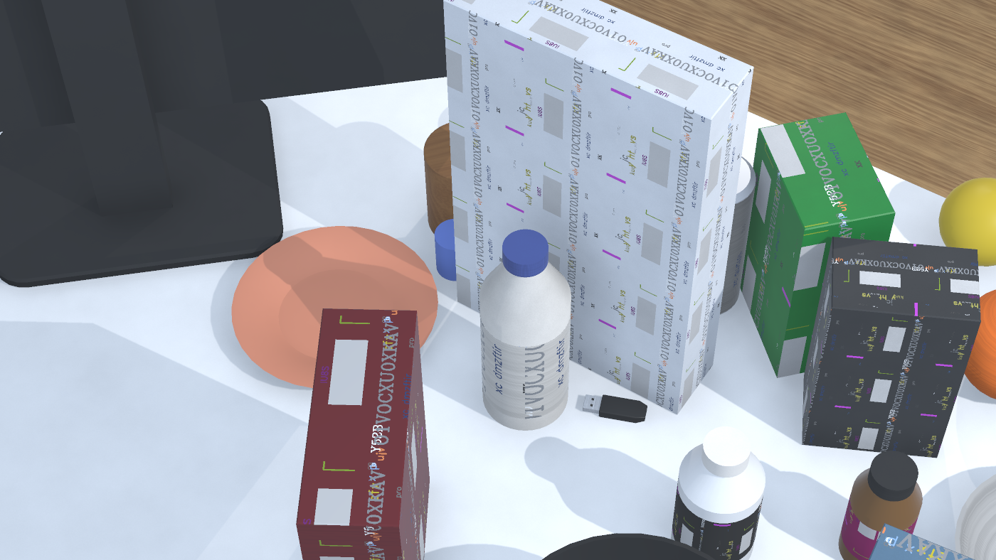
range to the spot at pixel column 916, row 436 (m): 1.26
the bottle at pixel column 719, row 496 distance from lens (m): 1.15
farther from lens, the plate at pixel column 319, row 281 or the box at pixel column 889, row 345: plate
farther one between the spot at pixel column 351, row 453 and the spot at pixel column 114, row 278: spot at pixel column 114, row 278
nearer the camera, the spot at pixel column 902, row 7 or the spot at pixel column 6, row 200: spot at pixel column 6, row 200
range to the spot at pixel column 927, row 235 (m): 1.40
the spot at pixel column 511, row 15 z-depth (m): 1.12
